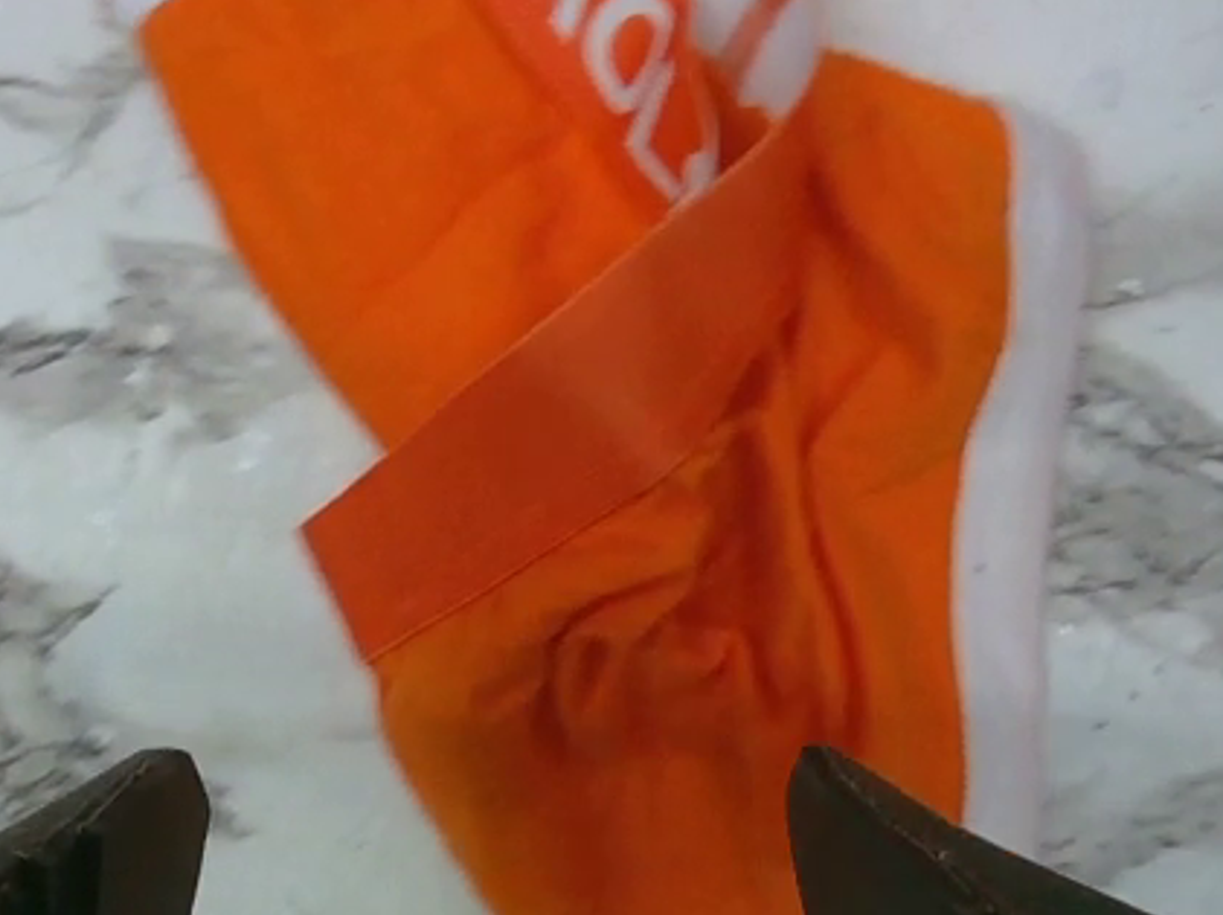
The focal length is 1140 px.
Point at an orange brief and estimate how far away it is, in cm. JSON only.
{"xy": [675, 591], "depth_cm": 18.5}
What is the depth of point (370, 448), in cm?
22.5
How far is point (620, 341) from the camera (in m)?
0.168
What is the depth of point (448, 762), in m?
0.207
